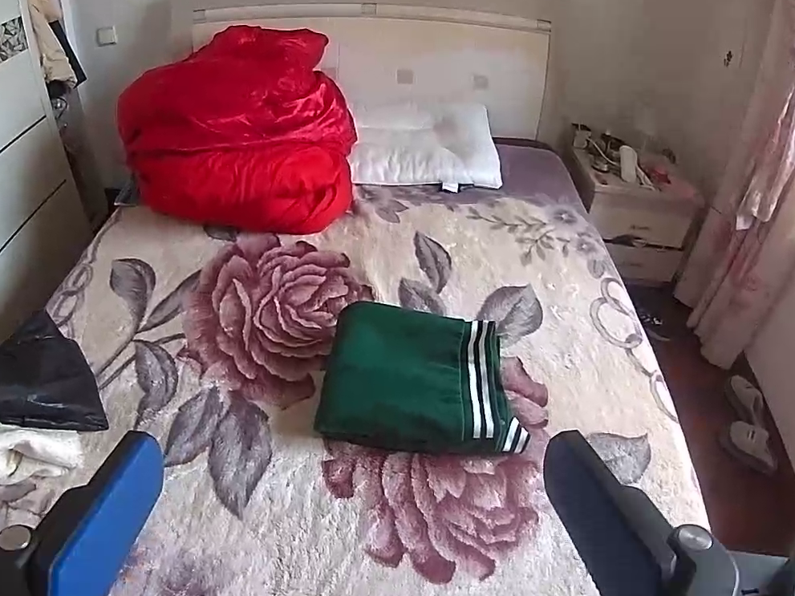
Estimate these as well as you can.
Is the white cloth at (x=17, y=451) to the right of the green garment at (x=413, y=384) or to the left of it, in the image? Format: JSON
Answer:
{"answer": "left"}
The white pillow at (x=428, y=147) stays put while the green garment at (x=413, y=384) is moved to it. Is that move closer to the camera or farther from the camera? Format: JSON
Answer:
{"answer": "farther"}
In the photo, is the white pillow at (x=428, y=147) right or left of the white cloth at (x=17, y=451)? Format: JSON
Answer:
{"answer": "right"}
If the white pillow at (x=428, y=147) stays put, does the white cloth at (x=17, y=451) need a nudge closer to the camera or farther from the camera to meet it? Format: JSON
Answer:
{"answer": "farther"}
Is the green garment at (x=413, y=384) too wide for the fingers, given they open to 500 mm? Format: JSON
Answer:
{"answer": false}
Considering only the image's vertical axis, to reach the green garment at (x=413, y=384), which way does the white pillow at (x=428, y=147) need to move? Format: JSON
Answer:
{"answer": "down"}
